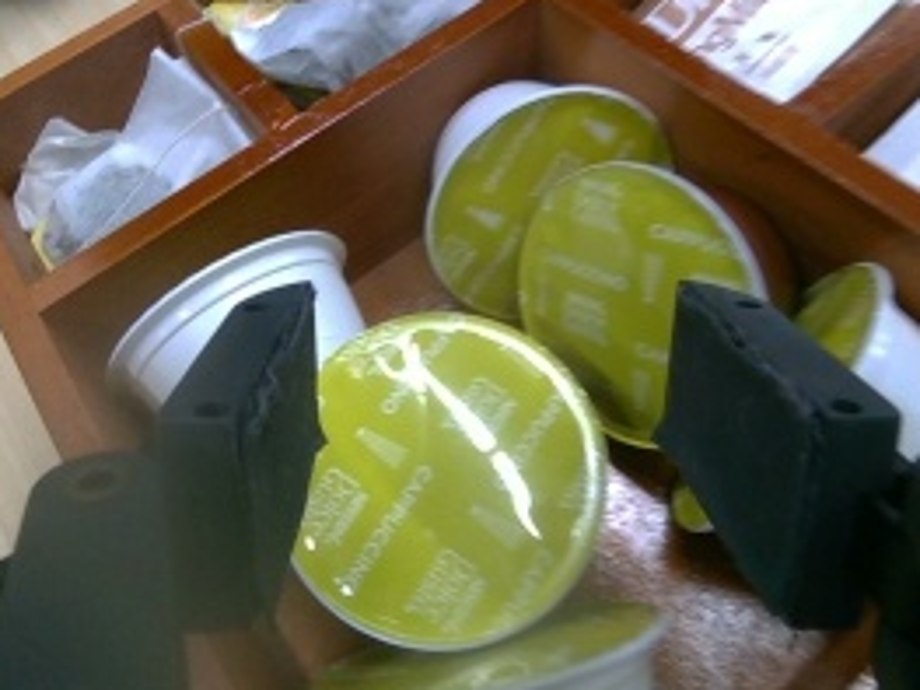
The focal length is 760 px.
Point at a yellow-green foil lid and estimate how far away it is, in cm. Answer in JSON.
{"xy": [460, 474], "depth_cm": 11.9}
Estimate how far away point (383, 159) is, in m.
0.165
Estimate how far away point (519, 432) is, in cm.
12.2
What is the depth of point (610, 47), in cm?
15.4
